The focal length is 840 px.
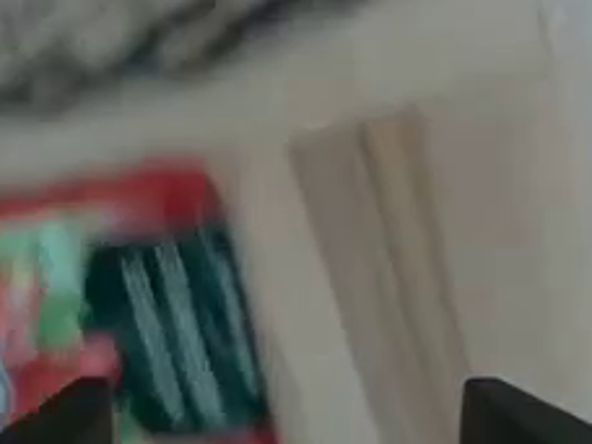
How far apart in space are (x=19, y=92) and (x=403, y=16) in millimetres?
64

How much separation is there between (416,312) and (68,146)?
6.7 cm

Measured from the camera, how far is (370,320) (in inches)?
5.98

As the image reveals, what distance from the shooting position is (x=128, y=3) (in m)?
0.133

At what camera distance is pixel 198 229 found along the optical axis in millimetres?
150

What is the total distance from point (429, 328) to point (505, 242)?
0.020 metres

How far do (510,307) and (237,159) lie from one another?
0.053 meters

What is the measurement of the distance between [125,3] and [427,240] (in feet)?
0.206

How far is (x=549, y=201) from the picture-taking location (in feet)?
0.466

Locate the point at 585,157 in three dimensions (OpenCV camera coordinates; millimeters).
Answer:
(45, -10, 139)

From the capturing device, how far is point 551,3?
13.3cm

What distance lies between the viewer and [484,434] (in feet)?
0.330

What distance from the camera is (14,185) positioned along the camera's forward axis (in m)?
0.150

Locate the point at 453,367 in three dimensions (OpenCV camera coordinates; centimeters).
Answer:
(2.7, 2.6, 15.3)

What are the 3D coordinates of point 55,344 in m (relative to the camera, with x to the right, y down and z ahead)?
(-0.047, 0.024, 0.160)

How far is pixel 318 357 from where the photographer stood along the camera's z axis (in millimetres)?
155

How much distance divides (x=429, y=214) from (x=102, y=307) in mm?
62

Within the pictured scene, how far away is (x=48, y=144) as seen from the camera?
0.147 metres
